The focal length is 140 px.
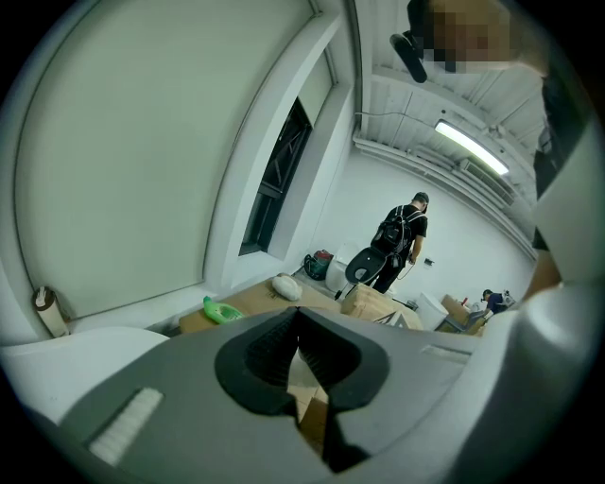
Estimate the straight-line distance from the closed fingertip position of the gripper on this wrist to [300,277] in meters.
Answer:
2.316

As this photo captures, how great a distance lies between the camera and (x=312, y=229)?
212.3 cm

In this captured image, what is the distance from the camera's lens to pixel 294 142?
4.345 feet

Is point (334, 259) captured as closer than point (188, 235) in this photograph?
No

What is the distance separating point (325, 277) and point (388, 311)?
176.9 cm

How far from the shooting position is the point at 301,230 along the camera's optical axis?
5.351 feet

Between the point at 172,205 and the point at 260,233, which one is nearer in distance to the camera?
the point at 172,205

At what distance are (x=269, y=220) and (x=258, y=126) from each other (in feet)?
3.375

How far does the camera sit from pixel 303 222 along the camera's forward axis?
1.611 meters

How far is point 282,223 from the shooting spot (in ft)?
4.879

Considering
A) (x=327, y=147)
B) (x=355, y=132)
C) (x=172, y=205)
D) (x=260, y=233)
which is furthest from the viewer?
(x=355, y=132)

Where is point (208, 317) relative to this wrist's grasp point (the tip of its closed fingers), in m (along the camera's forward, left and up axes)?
(0.320, 0.347, -0.226)

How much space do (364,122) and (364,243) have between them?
213.3 centimetres

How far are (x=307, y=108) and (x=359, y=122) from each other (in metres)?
1.670

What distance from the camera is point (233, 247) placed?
673mm

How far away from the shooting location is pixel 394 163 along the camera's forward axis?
2.257 m

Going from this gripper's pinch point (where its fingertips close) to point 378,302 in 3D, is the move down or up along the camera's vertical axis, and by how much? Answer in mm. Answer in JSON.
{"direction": "down", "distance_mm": 353}

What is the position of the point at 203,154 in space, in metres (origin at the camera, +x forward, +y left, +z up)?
(0.493, 0.426, 0.378)

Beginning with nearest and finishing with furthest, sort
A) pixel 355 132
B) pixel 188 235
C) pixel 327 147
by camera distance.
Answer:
pixel 188 235 → pixel 327 147 → pixel 355 132

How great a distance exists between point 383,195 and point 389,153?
77.5cm

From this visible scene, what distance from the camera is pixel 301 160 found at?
4.449 ft

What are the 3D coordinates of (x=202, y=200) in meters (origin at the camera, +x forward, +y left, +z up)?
(0.589, 0.471, 0.192)

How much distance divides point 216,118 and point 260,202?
1063 millimetres

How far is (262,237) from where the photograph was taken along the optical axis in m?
1.557

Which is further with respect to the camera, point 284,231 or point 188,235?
point 284,231

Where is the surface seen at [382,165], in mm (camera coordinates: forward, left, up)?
(2381, -1582, 1472)

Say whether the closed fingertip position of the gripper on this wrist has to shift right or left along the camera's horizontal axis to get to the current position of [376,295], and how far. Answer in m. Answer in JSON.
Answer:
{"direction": "right", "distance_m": 0.531}
